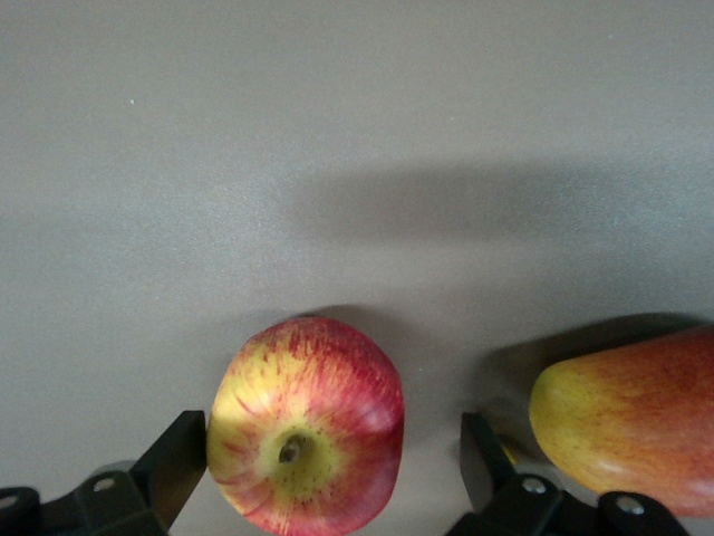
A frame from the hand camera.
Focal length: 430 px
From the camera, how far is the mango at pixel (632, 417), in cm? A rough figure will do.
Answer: about 14 centimeters
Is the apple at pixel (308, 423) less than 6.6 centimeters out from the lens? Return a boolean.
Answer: false
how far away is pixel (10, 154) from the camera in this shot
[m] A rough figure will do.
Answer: about 0.19 meters
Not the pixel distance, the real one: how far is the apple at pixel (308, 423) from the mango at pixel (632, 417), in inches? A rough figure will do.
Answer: about 4 inches
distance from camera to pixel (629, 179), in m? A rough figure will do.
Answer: about 0.18 meters
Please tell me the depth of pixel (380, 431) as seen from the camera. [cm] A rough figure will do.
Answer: about 14 centimeters
